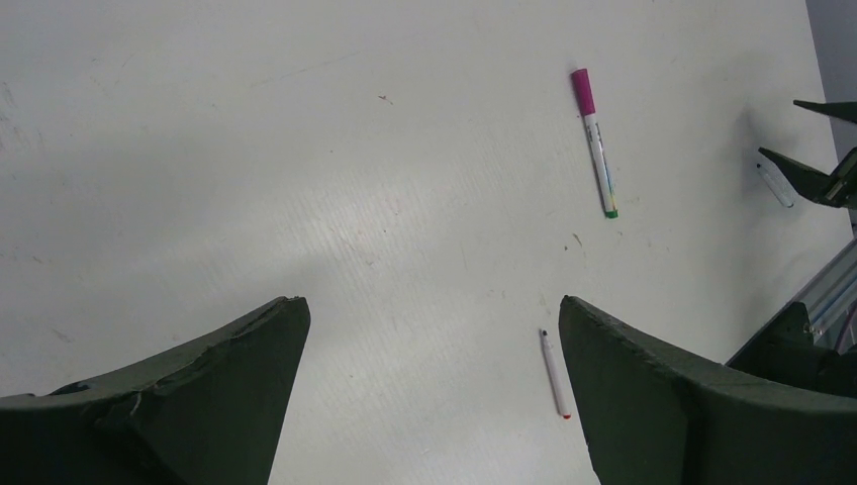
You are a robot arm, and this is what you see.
(1) Which one's nearer to the gripper jaws — the magenta cap at (581, 75) or the thin white pen at (546, 341)? Answer in a sentence.
Solution: Out of the magenta cap at (581, 75) and the thin white pen at (546, 341), the TCP is closer to the thin white pen.
